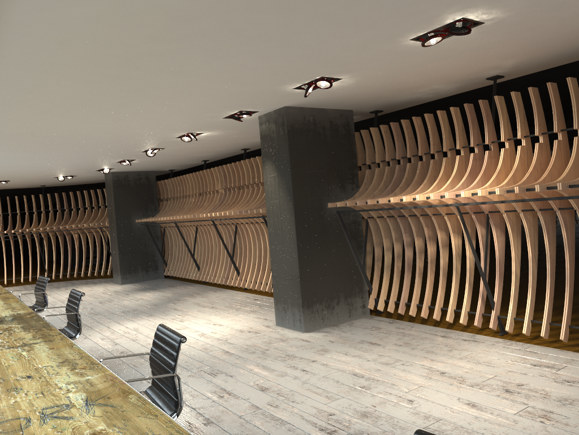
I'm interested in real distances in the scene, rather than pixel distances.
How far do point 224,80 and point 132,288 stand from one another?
8073mm

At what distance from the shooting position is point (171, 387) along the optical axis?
9.39 ft

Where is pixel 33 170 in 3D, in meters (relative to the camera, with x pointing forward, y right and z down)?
(10.56, -5.39, -0.81)

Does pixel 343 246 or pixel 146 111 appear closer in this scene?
pixel 146 111

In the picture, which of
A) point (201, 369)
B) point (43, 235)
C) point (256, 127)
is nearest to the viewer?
point (201, 369)

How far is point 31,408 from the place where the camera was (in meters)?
2.23

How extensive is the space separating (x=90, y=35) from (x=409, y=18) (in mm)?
2156

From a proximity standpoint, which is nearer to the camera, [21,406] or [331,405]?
[21,406]

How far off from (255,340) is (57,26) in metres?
4.06

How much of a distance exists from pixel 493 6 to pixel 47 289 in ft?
40.3

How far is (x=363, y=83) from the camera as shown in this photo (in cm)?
529

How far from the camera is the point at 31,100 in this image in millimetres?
4833

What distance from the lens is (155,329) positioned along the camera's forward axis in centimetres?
702

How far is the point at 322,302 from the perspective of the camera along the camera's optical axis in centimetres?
631

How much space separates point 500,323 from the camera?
5.35 metres

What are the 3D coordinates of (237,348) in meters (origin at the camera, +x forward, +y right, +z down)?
(5.68, -0.59, 1.58)

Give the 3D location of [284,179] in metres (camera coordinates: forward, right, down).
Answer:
(6.24, -0.06, -0.37)

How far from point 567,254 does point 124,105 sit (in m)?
4.72

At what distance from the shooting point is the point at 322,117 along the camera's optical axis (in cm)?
645

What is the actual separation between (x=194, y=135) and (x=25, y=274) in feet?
42.1

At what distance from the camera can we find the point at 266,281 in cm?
905

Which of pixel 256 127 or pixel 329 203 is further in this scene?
pixel 256 127

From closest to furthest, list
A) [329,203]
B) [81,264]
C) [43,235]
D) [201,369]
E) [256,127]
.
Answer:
1. [201,369]
2. [329,203]
3. [256,127]
4. [43,235]
5. [81,264]
